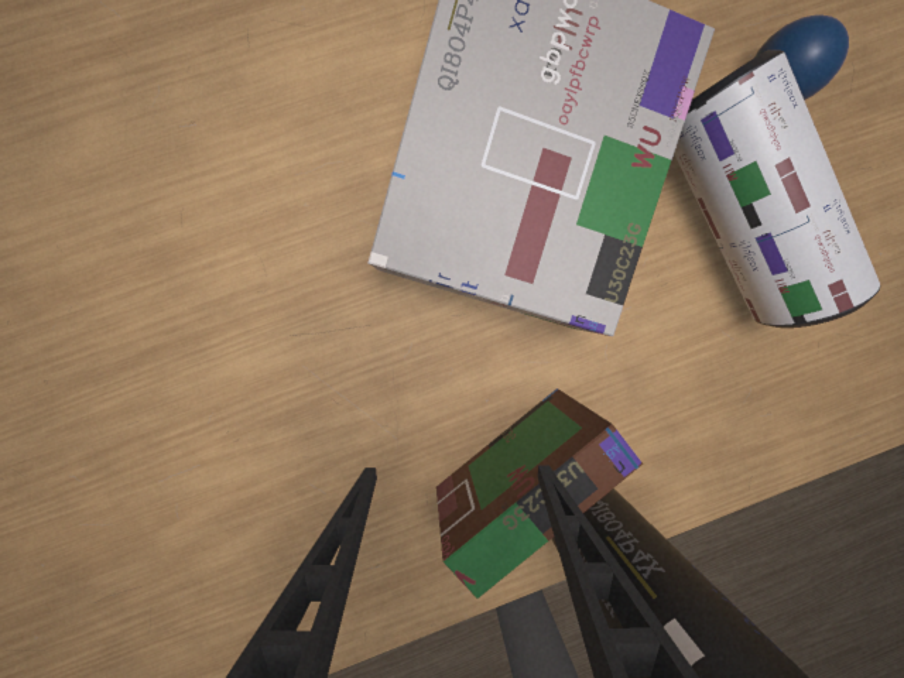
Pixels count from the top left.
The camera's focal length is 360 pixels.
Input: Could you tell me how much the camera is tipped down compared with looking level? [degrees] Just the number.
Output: 82
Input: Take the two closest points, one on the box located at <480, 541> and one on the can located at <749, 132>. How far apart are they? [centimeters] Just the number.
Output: 12
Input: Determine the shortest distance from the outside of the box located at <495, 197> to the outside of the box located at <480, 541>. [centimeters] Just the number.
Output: 4
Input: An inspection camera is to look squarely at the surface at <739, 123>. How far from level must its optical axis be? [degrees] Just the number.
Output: 51
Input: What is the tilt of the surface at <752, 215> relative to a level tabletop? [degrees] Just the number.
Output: 60
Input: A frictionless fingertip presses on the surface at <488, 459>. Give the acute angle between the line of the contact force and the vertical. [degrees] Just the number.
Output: 90
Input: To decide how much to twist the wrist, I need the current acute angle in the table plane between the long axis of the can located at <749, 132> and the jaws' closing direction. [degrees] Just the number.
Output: 59
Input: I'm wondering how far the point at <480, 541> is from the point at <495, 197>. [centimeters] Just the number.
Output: 15
